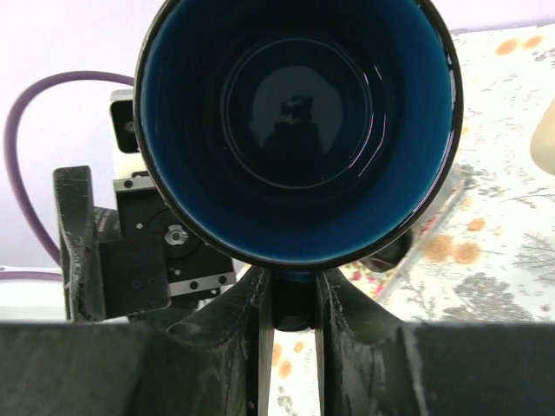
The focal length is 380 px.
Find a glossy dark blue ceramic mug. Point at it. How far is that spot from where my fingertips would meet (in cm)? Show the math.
Where the fingertips would meet: at (294, 258), depth ≈ 14.9 cm
Glossy dark blue ceramic mug: at (299, 93), depth ≈ 14.5 cm
Forward = object depth - fingertip depth = 14.5 - 14.9 = -0.4 cm
Right of the fingertips ≈ 0.2 cm
Down from the fingertips ≈ -6.4 cm
Straight-line distance = √(forward² + right² + down²) = √((-0.4)² + 0.2² + (-6.4)²) = 6.4 cm
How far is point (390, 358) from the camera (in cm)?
3.5
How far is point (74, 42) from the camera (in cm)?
62.0
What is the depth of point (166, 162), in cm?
11.4
